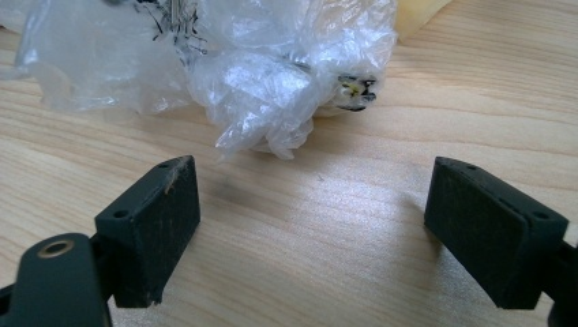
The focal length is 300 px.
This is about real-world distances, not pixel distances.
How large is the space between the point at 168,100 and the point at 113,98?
0.016 m

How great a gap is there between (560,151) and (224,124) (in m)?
0.129

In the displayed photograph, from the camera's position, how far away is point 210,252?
0.096 metres

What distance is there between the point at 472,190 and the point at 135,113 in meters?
0.121

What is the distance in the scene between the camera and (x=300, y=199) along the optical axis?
0.105 m

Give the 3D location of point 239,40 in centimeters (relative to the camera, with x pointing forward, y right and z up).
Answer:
(8.1, -1.3, 3.4)

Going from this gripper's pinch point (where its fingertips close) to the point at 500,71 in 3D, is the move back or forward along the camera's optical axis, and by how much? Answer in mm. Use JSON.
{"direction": "forward", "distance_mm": 21}

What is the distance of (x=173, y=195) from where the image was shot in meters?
0.075

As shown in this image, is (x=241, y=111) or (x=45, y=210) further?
(x=45, y=210)

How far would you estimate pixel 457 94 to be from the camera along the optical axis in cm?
12.7

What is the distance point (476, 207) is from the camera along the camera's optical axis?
0.232 ft

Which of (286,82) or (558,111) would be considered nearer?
(286,82)

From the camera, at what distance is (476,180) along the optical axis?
0.237 ft

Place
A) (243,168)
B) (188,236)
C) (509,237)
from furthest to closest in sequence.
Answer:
(243,168), (188,236), (509,237)

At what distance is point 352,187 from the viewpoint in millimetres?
107

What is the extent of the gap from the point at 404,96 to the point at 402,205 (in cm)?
5.0

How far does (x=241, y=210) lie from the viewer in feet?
0.337

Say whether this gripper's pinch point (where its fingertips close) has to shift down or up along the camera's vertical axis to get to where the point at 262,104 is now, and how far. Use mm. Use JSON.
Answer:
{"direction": "up", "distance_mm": 22}

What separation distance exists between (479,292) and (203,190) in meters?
0.096

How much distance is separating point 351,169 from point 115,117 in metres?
0.097

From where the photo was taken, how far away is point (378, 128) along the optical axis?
119mm

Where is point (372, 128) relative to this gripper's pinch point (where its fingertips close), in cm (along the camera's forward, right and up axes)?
(0.7, 2.5, 2.0)

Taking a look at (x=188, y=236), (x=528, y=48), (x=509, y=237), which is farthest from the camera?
(x=528, y=48)

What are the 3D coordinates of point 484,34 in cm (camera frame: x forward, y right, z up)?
(14.5, 9.7, 6.3)

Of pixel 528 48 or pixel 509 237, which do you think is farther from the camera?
pixel 528 48

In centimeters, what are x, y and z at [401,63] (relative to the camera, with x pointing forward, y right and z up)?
(13.5, 5.2, 4.6)

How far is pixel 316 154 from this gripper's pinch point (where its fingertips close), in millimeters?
10
